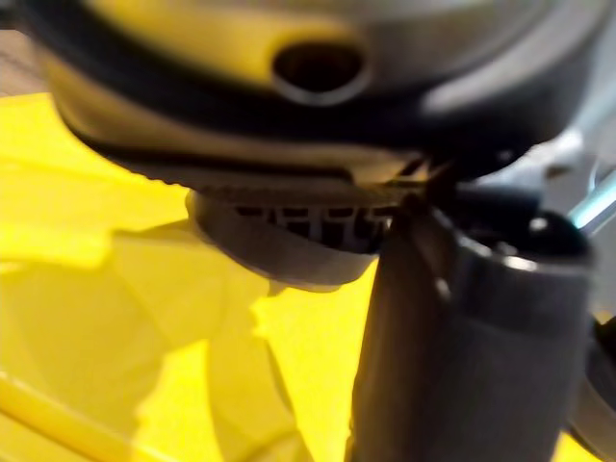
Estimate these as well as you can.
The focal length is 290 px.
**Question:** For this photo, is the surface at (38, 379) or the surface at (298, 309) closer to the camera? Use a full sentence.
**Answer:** Comparing the surface at (38, 379) with the surface at (298, 309), the nearer to the camera is the surface at (38, 379).

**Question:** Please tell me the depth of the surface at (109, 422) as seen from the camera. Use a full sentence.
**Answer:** In this image, the depth of the surface at (109, 422) is roughly 4.4 inches.

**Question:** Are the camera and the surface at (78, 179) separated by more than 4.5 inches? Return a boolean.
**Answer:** true

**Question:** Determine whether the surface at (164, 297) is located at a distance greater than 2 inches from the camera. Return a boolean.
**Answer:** true

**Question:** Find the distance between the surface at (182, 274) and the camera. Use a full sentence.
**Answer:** From where the picture was taken, the surface at (182, 274) is about 6.4 inches away.

